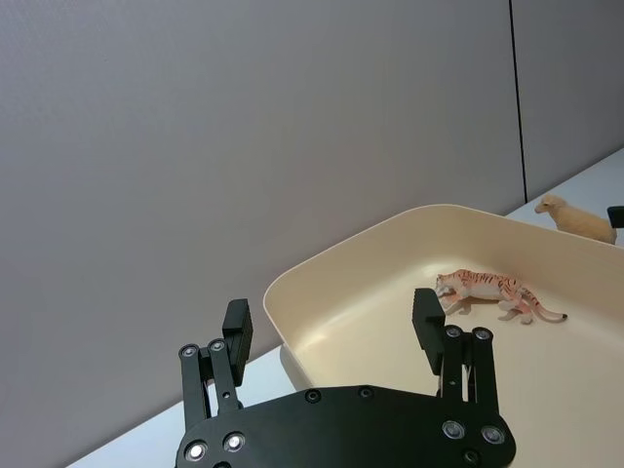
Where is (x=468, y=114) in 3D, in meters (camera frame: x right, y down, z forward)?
(0.187, -0.138, 0.462)

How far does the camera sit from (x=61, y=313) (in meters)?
0.312

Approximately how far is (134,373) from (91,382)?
35 mm

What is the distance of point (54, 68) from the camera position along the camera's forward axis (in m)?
0.272

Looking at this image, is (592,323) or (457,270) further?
(457,270)

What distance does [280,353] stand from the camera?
41.6 cm

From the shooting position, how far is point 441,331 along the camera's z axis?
158mm

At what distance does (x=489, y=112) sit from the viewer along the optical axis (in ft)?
1.563

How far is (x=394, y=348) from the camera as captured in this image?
0.365 meters

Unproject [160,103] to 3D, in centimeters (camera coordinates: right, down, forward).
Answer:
(-12.4, -10.1, 31.0)

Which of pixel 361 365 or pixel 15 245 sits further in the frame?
pixel 361 365

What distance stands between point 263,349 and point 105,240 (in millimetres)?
198

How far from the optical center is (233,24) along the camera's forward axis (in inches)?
12.60

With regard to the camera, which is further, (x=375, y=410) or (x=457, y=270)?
(x=457, y=270)

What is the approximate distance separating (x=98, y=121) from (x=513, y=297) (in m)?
0.386

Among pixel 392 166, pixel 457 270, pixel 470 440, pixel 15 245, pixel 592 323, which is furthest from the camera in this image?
pixel 392 166

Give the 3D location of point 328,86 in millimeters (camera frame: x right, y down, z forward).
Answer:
(14, -138, 372)

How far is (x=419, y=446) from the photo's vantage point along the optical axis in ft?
0.351

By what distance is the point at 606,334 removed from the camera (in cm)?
30.9

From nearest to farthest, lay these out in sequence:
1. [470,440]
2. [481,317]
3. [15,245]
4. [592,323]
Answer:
[470,440] → [15,245] → [592,323] → [481,317]

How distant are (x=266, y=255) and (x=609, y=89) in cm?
57.6

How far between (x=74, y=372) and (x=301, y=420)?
0.980 feet
